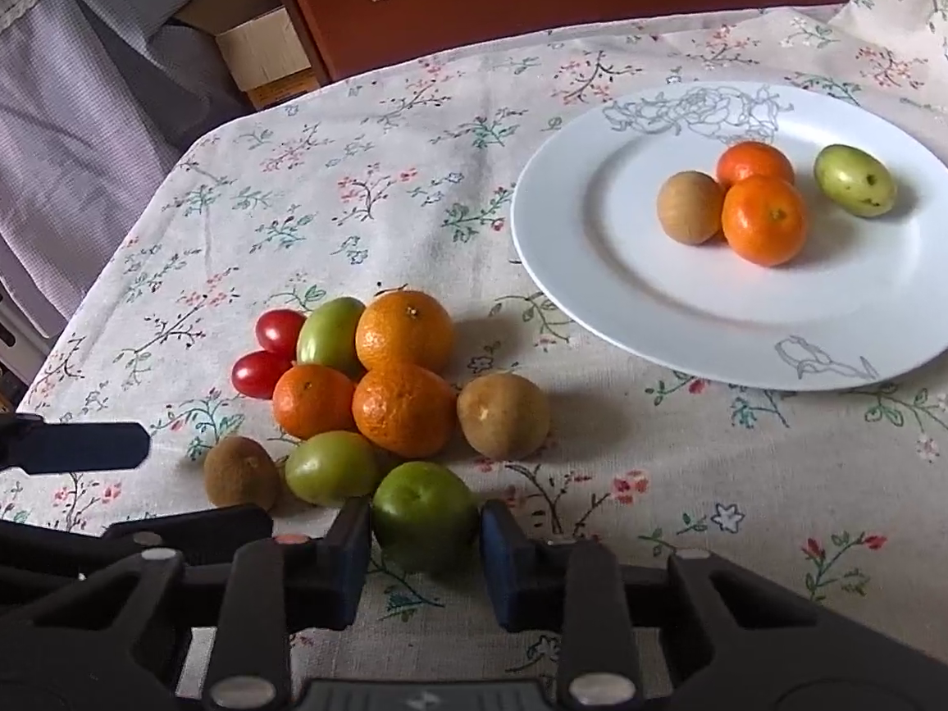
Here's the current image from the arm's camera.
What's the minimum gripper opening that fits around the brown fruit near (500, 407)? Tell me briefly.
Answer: Around 0.026 m across.
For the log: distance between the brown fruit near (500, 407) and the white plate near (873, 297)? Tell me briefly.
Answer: 0.143 m or so.
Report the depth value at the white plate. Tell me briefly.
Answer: Looks like 0.172 m.
